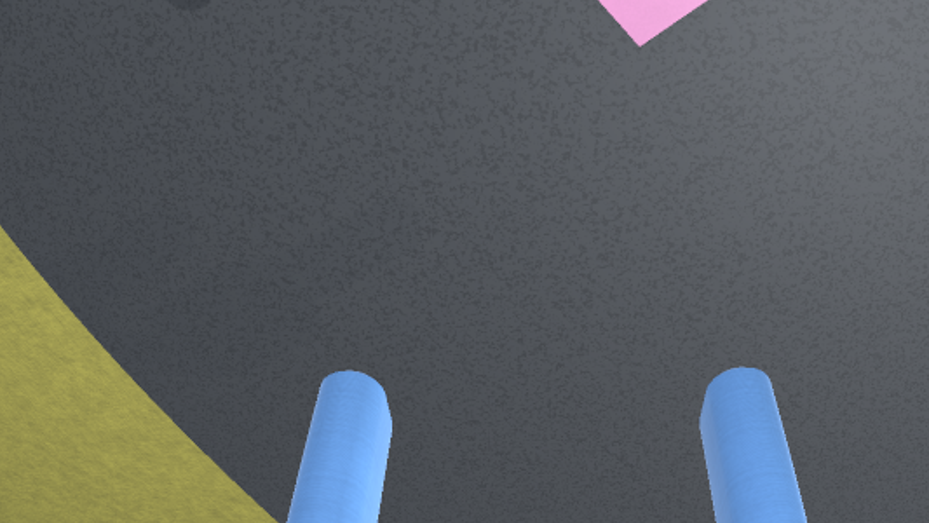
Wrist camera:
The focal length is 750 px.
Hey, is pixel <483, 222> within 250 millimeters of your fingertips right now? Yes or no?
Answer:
Yes
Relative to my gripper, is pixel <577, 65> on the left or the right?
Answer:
Right
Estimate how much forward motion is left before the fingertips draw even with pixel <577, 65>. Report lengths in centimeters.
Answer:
12.5 centimeters
